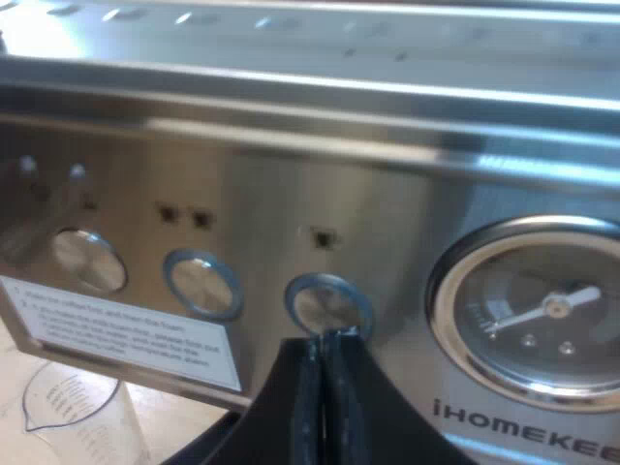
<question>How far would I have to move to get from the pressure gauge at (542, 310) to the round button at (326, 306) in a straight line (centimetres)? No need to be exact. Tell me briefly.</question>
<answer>Best guess: 4 centimeters.</answer>
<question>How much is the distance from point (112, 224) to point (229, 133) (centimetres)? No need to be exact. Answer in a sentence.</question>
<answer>It comes to 4 centimeters.</answer>
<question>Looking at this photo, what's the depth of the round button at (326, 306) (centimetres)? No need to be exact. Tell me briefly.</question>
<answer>Roughly 12 centimeters.</answer>
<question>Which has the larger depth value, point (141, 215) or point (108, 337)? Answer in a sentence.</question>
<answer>Point (108, 337) is the farther one.</answer>
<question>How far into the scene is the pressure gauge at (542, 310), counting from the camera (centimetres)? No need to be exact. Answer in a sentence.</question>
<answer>The pressure gauge at (542, 310) sits about 11 centimeters away.</answer>
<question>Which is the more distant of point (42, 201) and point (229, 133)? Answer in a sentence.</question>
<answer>My answer is point (42, 201).</answer>
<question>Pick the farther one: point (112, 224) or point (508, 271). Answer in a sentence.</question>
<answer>Point (112, 224) lies farther out.</answer>
